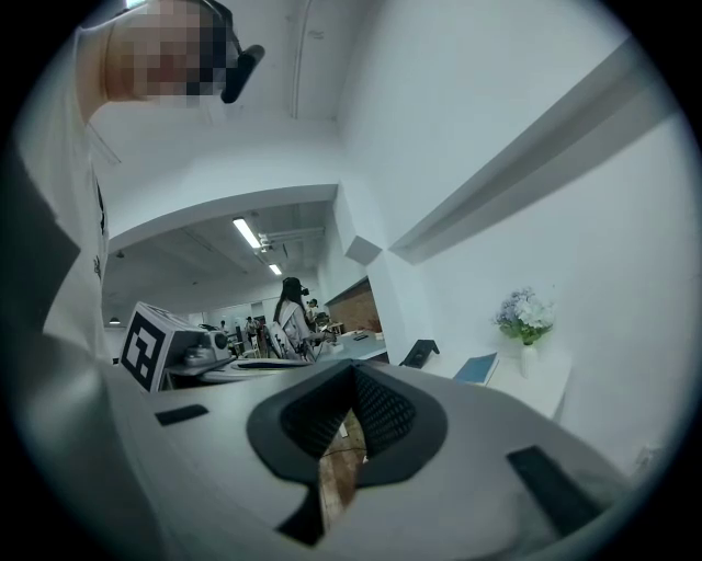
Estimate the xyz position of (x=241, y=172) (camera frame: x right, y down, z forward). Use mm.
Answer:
(-869, -840, 1019)

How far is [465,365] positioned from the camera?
61.5 cm

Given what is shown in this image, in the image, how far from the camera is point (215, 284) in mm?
4164

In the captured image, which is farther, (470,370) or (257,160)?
(257,160)

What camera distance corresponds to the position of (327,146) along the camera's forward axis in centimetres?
127.2

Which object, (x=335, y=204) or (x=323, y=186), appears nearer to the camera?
(x=323, y=186)

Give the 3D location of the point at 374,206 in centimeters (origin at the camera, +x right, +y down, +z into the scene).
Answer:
(15.0, -50.6, 108.4)

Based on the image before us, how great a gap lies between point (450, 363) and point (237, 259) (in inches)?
197.09

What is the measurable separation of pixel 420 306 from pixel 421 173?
2.519ft

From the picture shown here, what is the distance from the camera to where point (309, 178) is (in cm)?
115.2

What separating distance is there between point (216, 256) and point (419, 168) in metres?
4.846

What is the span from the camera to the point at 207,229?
8.290 ft

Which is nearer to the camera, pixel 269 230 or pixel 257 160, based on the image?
pixel 257 160

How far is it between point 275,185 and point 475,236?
4.267ft

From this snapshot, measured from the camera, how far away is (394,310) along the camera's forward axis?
1066 millimetres

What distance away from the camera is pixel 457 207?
2.135 ft

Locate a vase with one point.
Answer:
(527, 361)

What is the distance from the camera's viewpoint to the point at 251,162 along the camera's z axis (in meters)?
1.055
